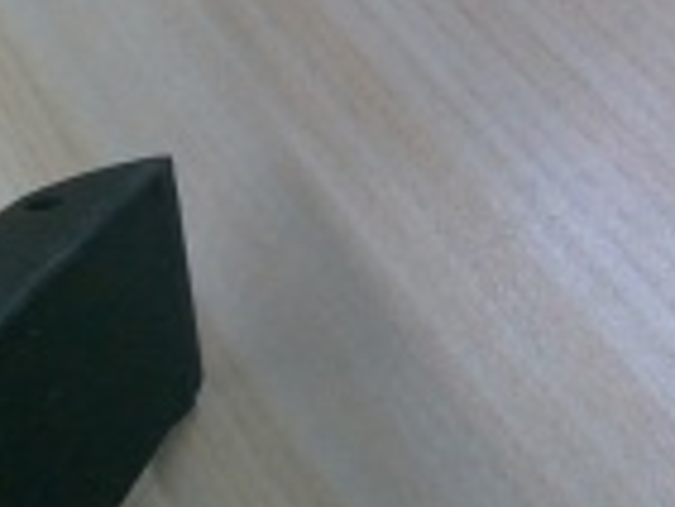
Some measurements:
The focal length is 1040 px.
[request] Is the spot at <69, 246> less than 2 inches from the camera? Answer yes or no.
[reply] no
[request] Could you estimate how far the spot at <414, 98> is from the camera? (in inches) Just the number.
[reply] 4.2
[request] Measure the spot at <280, 404> to the spot at <69, 246>, straight line. (in inches) Just the number.
[reply] 1.3
[request] What's the length of the vector from the spot at <289, 231> to the spot at <270, 165>? (in inches) Just the number.
[reply] 0.3
